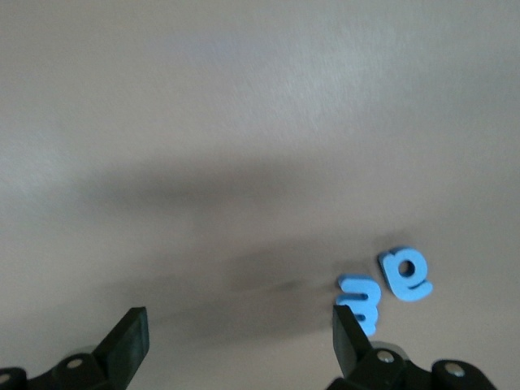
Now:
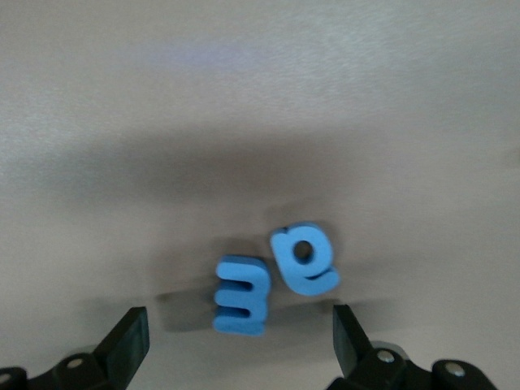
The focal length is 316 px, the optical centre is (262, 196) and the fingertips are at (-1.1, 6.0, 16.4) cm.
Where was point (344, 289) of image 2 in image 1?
[436, 295]
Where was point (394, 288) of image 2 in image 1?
[474, 292]
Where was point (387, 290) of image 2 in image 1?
[469, 295]
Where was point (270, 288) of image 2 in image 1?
[380, 297]
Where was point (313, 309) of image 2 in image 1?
[413, 312]
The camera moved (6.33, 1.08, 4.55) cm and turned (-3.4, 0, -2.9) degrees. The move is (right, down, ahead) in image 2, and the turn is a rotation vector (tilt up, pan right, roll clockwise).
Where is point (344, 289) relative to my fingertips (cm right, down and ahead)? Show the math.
Same point in image 1: (436, 295)
Lens distortion: small
With the camera's turn undone = (436, 295) rotated by (3.4, 0, 2.9) degrees = (428, 283)
Parallax in x = 428 − 344 = 84 px
Pixels from centre = 428 − 262 = 166 px
Depth = (focal length × move right − pixels from centre × move ahead) / parallax = (316 × 6.33 − 166 × 4.55) / 84 = (2000.28 − 755.3) / 84 = 1244.98 / 84 = 14.8 cm
Right of the camera = (x − centre x) × depth / focal length = (344 − 262) × 14.8 / 316 = 3.8 cm
Down from the camera = (y − centre y) × depth / focal length = (289 − 196) × 14.8 / 316 = 4.4 cm
From the fingertips = (right, down, depth) − fingertips = (3.8, 4.4, 14.8) − (-1.1, 6.0, 16.4) = (4.9, -1.6, -1.6) cm
Is that point where the fingertips would close? maybe
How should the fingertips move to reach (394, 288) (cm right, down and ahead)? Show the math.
Same point in image 1: (474, 292)
Lens distortion: small
With the camera's turn undone = (474, 292) rotated by (3.4, 0, 2.9) degrees = (466, 282)
Parallax in x = 466 − 394 = 72 px
Pixels from centre = 466 − 262 = 204 px
Depth = (focal length × move right − pixels from centre × move ahead) / parallax = (316 × 6.33 − 204 × 4.55) / 72 = (2000.28 − 928.2) / 72 = 1072.08 / 72 = 14.9 cm
Right of the camera = (x − centre x) × depth / focal length = (394 − 262) × 14.9 / 316 = 6.2 cm
Down from the camera = (y − centre y) × depth / focal length = (288 − 196) × 14.9 / 316 = 4.3 cm
From the fingertips = (right, down, depth) − fingertips = (6.2, 4.3, 14.9) − (-1.1, 6.0, 16.4) = (7.3, -1.7, -1.5) cm
Is that point where the fingertips would close? no
